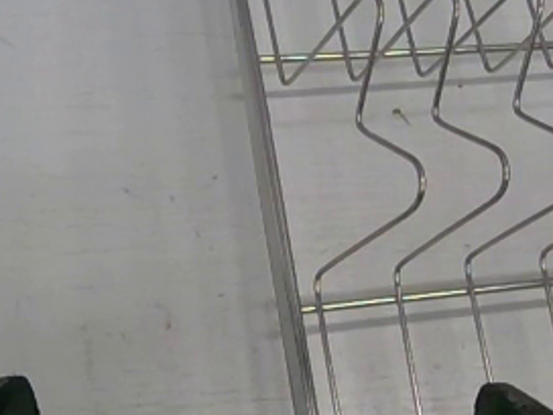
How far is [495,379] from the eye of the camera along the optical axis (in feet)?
1.05

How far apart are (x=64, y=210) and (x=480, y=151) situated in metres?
0.18

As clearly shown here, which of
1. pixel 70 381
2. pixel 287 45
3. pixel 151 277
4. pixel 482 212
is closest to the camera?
pixel 70 381

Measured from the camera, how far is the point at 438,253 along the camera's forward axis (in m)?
0.34

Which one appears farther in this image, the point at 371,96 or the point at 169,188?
the point at 371,96

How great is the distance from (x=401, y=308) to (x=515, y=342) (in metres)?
0.05

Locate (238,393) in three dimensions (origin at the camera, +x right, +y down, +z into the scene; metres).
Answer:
(-0.015, 0.072, 0.305)

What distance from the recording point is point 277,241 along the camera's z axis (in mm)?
332

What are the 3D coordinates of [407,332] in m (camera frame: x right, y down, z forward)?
(0.054, 0.051, 0.323)

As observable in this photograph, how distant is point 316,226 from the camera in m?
0.34

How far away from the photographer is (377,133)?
0.36m

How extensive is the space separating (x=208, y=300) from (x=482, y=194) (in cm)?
13.0

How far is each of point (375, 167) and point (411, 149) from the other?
0.02m

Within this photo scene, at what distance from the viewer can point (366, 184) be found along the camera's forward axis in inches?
13.74

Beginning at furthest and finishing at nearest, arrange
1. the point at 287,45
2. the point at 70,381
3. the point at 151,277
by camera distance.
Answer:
the point at 287,45 > the point at 151,277 > the point at 70,381

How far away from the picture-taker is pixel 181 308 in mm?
317

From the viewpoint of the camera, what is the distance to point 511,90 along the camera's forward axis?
0.38 m

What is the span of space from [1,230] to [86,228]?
34 mm

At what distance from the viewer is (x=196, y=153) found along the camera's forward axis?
1.135ft

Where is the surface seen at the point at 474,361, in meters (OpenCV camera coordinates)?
(0.081, 0.063, 0.322)

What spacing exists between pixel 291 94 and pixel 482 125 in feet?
0.29

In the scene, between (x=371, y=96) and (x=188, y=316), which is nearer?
(x=188, y=316)
